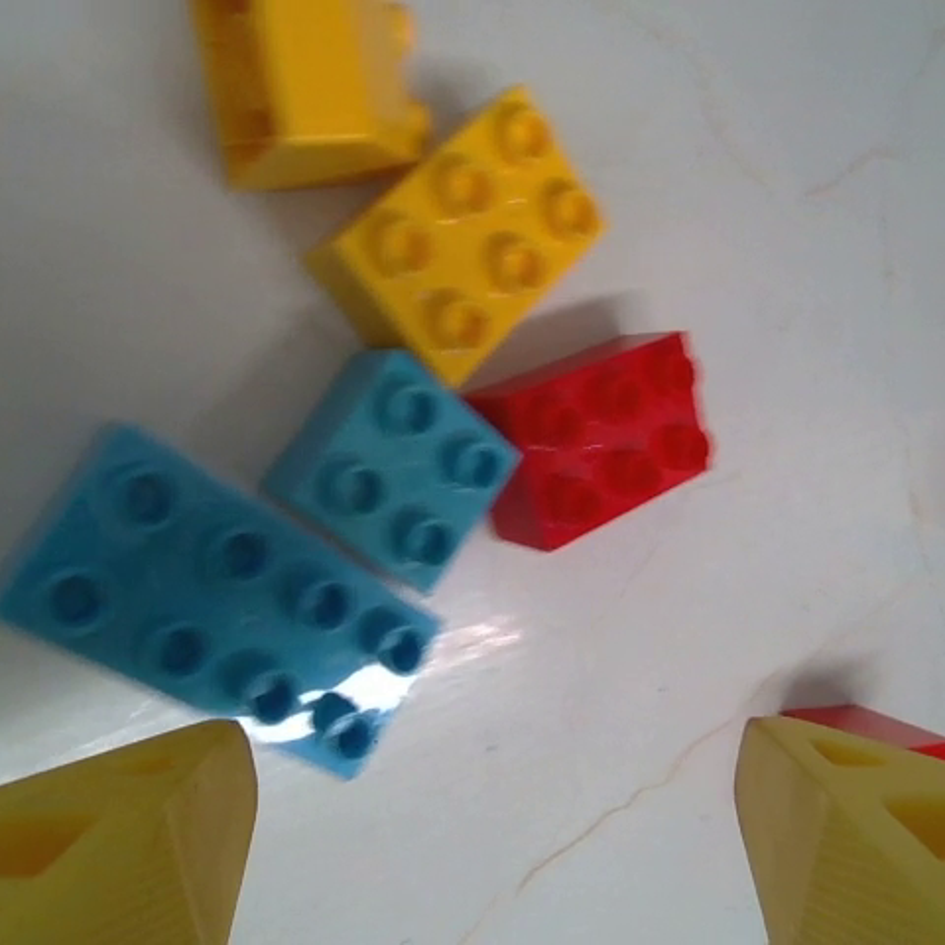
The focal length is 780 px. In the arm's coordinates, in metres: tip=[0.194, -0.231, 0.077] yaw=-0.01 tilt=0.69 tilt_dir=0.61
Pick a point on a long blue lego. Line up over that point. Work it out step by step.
Long blue lego: pixel (215, 601)
Spot straight below the gripper: (353, 668)
Error right in the picture ≈ -0.022 m
Error up in the picture ≈ 0.015 m
Picture right, in the arm's axes = (cos(yaw), sin(yaw)) = (cos(-0.01), sin(-0.01)) = (1.000, -0.010)
Picture up, in the arm's axes = (-sin(yaw), cos(yaw)) = (0.010, 1.000)
Move = error right · picture right + error up · picture up = -0.022 · (1.000, -0.010) + 0.015 · (0.010, 1.000) = (-0.022, 0.015) m
New position = tip + move = (0.194, -0.231) + (-0.022, 0.015) = (0.172, -0.216) m
Length of the move = √((-0.022)² + 0.015²) = 0.027 m
Lined up before the move (within 0.02 m)? 0.027 ≥ 0.02, so no
